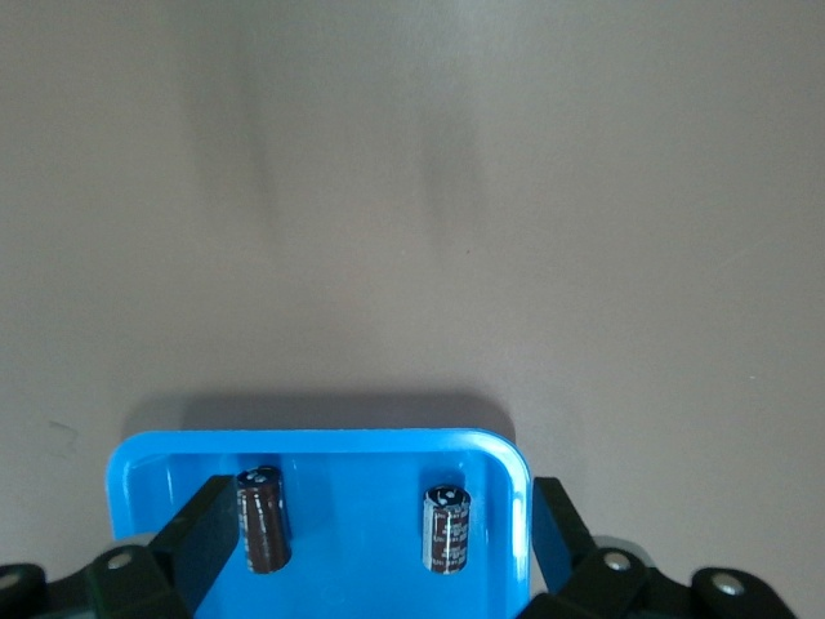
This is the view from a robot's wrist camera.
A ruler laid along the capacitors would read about 5.3 centimetres.
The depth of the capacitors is 30.3 centimetres.
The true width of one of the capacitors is 2.8 centimetres.
